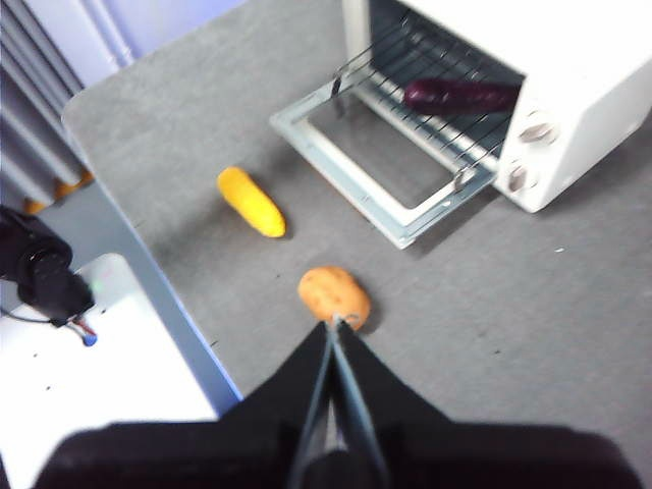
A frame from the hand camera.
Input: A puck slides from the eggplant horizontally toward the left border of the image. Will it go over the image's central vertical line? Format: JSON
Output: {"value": "yes"}
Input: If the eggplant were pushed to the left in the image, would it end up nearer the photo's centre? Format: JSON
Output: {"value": "yes"}
